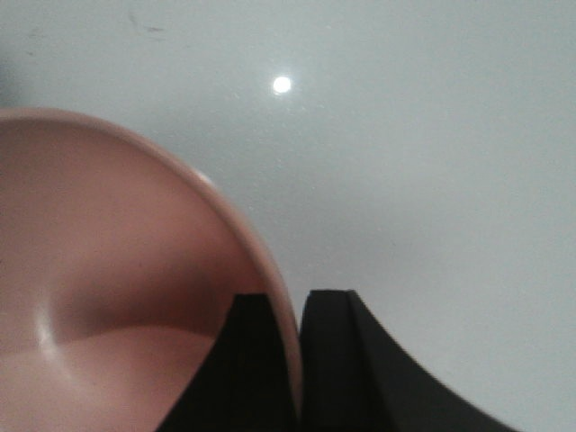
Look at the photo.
Operator: From where this photo was taken, how far away is the spot at column 420, row 61? Reply in plain English.
Robot: Around 29.5 cm.
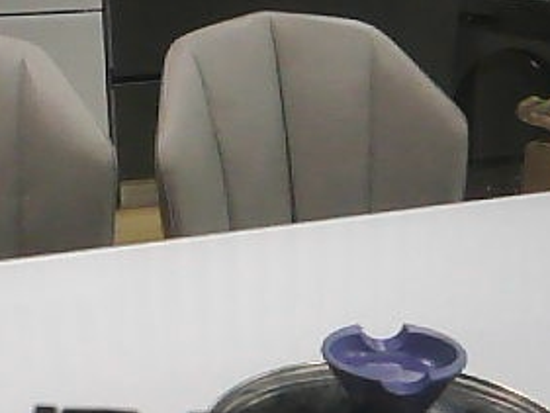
Operator: From where this photo was taken, how far away is the spot at column 224, row 212? Reply in plain English.
Robot: Around 130.7 cm.
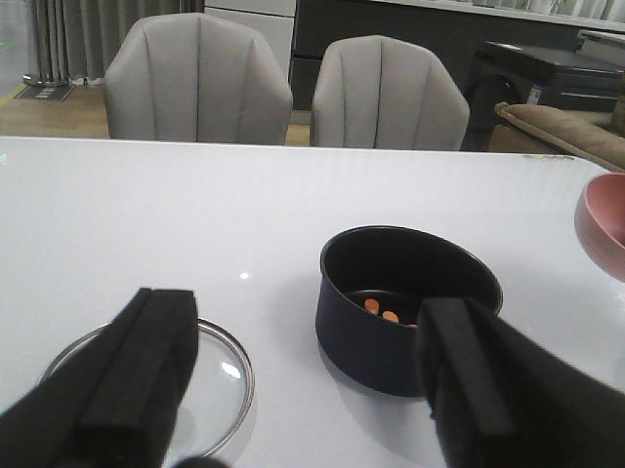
Operator: From where this photo was taken, how far away is the spot at column 120, row 74? Reply in plain English.
Robot: Around 106.9 cm.
